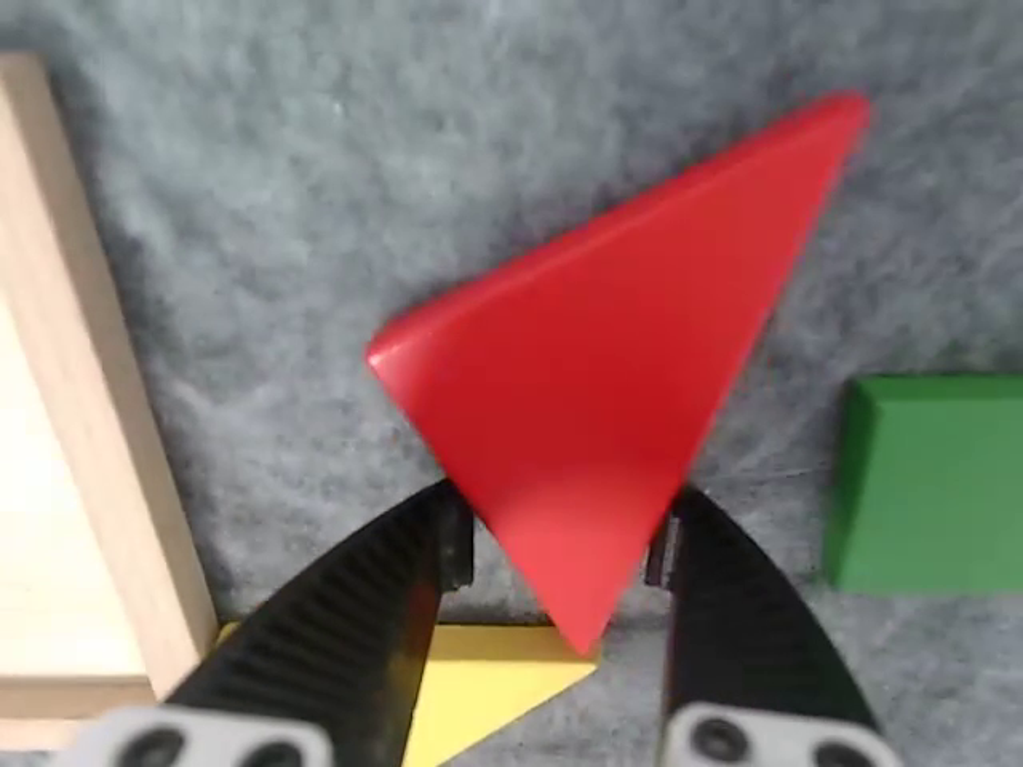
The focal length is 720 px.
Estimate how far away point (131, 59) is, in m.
0.090
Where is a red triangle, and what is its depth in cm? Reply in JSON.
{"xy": [563, 382], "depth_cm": 9.8}
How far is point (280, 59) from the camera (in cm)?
8.9
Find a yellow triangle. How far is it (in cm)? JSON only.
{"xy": [488, 675], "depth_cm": 13.1}
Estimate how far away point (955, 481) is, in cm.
10.4
